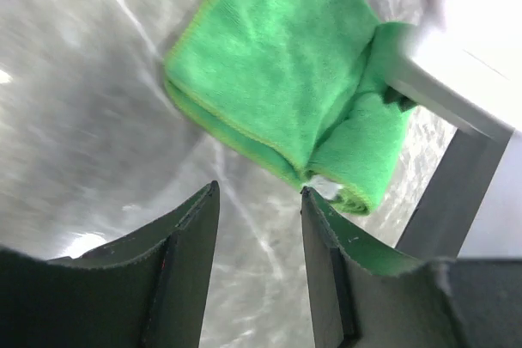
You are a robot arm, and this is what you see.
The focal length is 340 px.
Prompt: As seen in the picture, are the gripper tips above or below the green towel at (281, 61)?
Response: below

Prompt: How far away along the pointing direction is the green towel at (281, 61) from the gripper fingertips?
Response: 4.7 in

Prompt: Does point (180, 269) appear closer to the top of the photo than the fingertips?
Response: no

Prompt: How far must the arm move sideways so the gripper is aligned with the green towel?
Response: 0.4 in to the right

